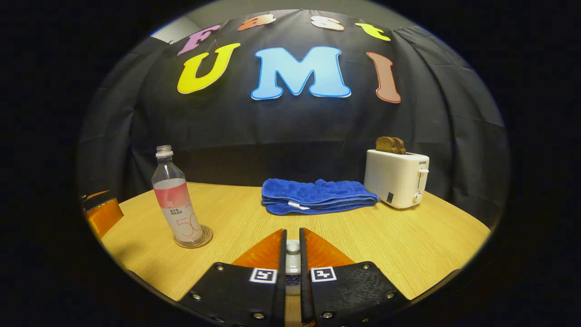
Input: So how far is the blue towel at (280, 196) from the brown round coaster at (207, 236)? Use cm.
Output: 22 centimetres
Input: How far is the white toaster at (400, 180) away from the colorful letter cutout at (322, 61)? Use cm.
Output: 58 centimetres
